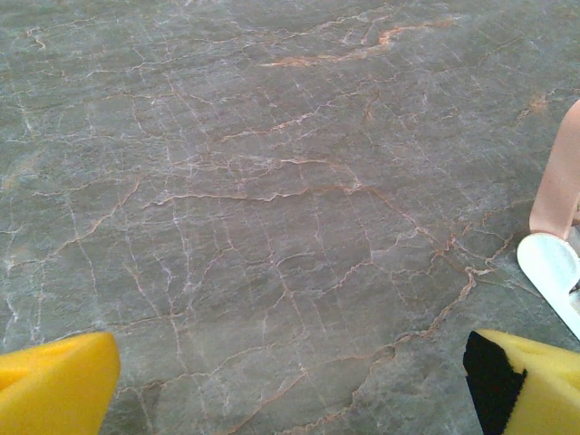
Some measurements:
The remaining forward travel before the fingers are even with the raised pale pink stapler lid at (557, 181) is 67mm.
Relative to the end effector, the raised pale pink stapler lid at (557, 181) falls on the right.
